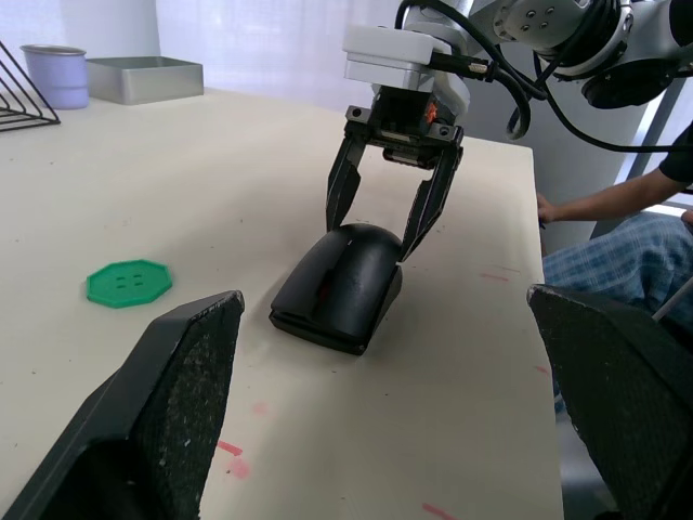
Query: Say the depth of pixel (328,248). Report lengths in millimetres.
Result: 265
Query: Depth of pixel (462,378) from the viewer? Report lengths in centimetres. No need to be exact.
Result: 22
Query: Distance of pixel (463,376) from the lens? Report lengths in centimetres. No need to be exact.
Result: 23
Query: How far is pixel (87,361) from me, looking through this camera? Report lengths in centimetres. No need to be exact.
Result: 20
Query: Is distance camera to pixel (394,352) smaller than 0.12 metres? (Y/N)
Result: N
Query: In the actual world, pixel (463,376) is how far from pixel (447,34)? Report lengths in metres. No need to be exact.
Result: 0.20
